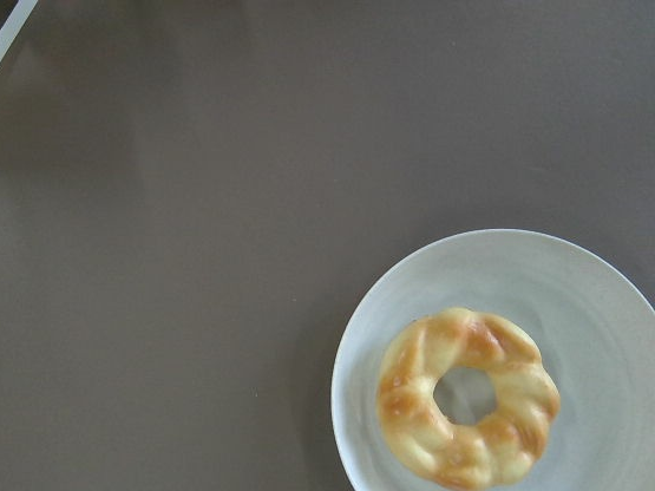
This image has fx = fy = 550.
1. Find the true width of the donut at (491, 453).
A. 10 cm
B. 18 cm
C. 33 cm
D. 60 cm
A
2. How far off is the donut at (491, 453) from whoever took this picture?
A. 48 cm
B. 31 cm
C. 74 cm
B
